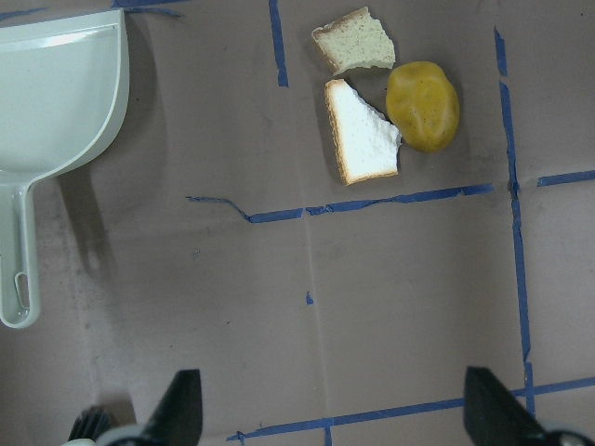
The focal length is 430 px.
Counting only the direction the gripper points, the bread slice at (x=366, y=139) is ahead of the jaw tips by 30 centimetres.
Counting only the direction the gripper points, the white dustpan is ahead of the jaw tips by 30 centimetres.
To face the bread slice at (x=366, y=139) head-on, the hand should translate 6 centimetres to the right and 11 centimetres up.
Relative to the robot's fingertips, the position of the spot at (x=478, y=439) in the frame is lower.
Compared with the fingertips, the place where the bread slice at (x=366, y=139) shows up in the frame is higher.
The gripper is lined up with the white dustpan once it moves 26 centimetres to the left and 19 centimetres up.
